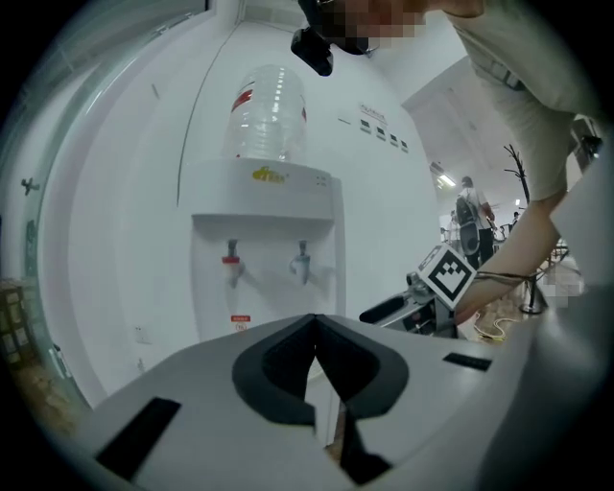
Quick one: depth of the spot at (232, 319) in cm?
21.9 cm

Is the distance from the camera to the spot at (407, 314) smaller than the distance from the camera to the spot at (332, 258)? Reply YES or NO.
YES

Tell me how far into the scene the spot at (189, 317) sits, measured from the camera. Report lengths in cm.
17.0 cm

